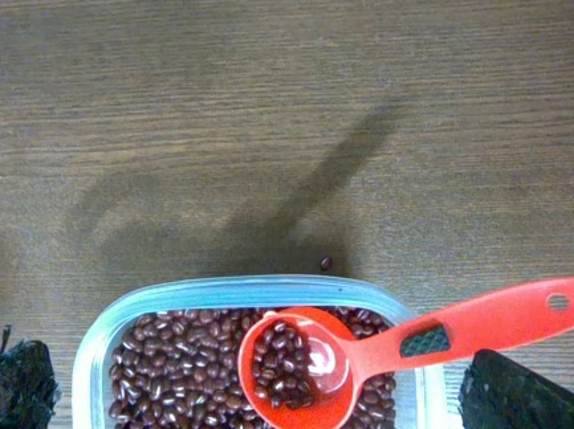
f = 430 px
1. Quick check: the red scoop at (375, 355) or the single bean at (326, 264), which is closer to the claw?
the red scoop
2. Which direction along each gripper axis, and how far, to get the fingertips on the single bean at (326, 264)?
1.4 inches right; 2.5 inches down; 5.8 inches forward
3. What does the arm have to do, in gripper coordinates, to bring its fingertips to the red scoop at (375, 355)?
1.7 inches right; 2.1 inches down; 2.4 inches forward
